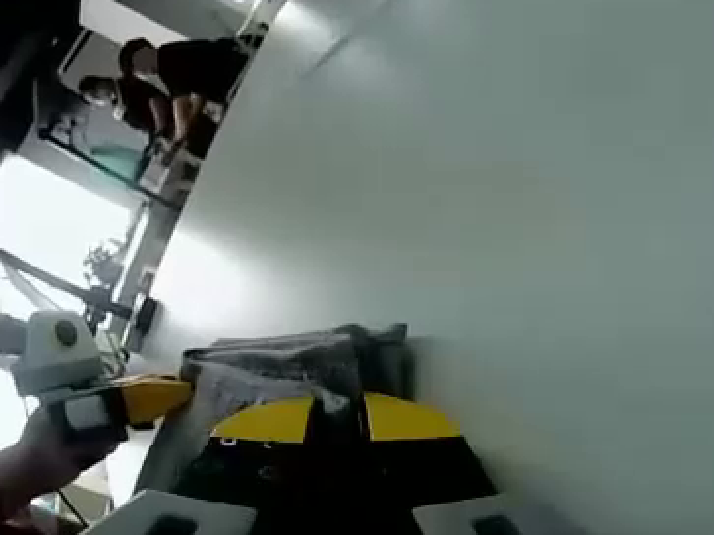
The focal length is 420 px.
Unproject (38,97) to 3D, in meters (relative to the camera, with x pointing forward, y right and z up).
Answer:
(1.431, -1.516, 0.761)

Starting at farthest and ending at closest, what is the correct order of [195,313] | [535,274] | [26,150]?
[26,150] > [195,313] > [535,274]

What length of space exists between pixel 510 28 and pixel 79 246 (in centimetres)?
459.5

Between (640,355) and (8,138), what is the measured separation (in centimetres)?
526.4

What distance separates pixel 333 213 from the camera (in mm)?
238

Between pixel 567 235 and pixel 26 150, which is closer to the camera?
pixel 567 235

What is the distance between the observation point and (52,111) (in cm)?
150.1

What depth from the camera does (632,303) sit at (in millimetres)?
86

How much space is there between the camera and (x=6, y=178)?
3.284 metres

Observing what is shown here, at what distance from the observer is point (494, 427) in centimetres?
10.6

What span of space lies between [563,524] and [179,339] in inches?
16.97

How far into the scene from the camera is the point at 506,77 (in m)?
0.152

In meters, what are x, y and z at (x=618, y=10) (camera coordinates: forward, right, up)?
(0.107, 0.098, 0.087)

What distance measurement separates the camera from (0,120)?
120.24 inches

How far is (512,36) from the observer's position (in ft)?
0.510

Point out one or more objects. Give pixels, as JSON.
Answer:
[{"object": "towel", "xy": [284, 358]}]

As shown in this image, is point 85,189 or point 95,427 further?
point 85,189

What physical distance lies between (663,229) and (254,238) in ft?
0.995
